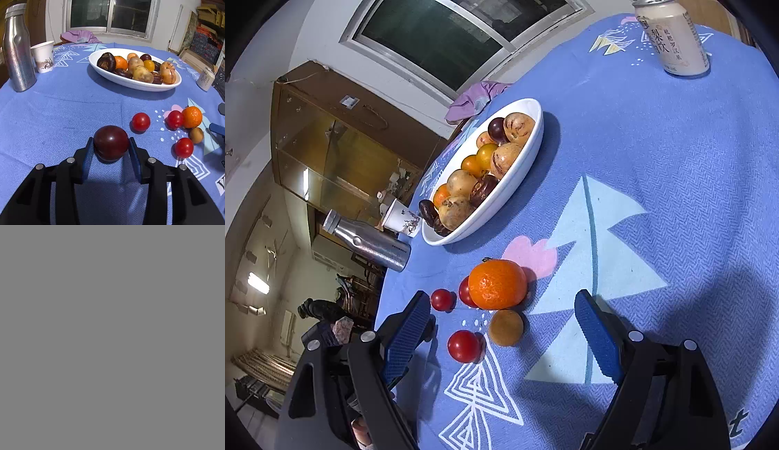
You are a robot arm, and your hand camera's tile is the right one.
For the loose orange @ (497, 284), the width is 0.043 metres.
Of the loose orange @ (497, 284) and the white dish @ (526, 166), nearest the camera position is the loose orange.
